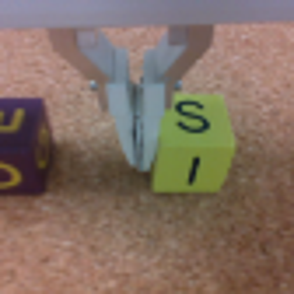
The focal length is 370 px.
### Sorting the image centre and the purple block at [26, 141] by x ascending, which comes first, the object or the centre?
the object

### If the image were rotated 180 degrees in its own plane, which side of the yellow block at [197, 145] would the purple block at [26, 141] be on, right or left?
right

